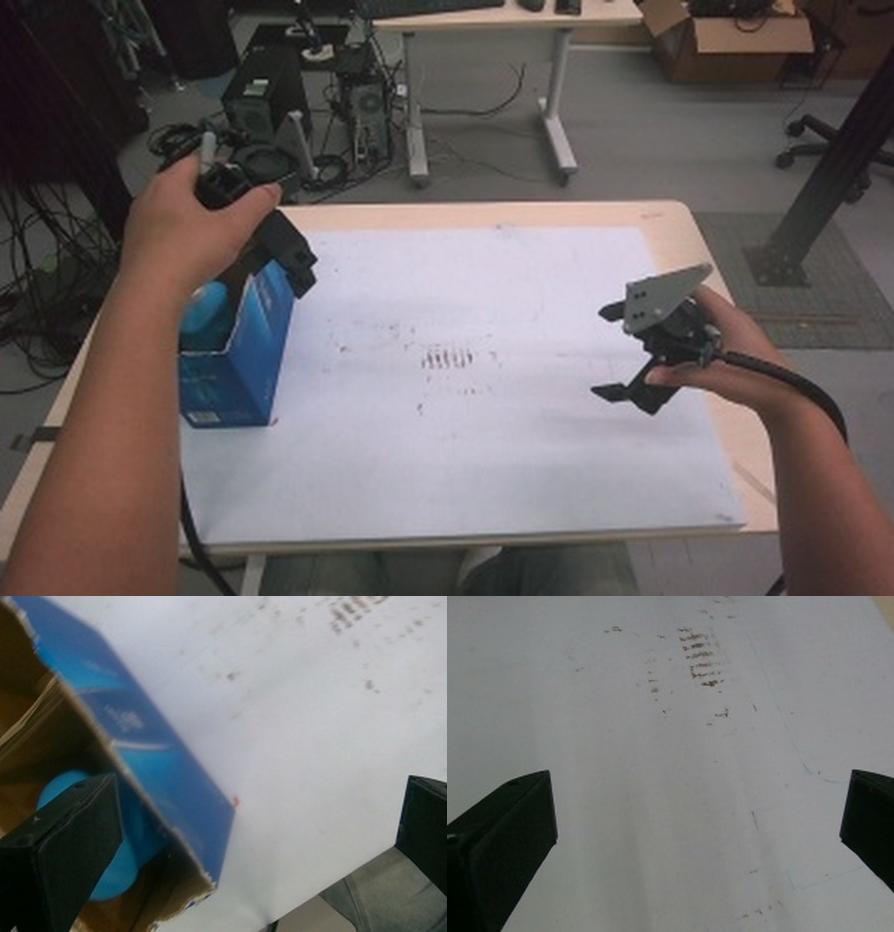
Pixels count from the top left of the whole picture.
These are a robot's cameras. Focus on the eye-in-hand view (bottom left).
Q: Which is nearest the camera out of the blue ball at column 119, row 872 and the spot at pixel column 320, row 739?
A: In the comparison between the blue ball at column 119, row 872 and the spot at pixel column 320, row 739, the closer to the camera is the blue ball at column 119, row 872.
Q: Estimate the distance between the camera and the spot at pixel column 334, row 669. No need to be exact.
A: The camera is separated from the spot at pixel column 334, row 669 by 312 millimetres.
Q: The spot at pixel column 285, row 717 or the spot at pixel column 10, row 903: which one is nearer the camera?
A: Measured from the camera, the closer of the spot at pixel column 285, row 717 and the spot at pixel column 10, row 903 is the spot at pixel column 10, row 903.
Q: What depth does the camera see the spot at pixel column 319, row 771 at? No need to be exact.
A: Measured from the camera, the spot at pixel column 319, row 771 is 328 millimetres away.
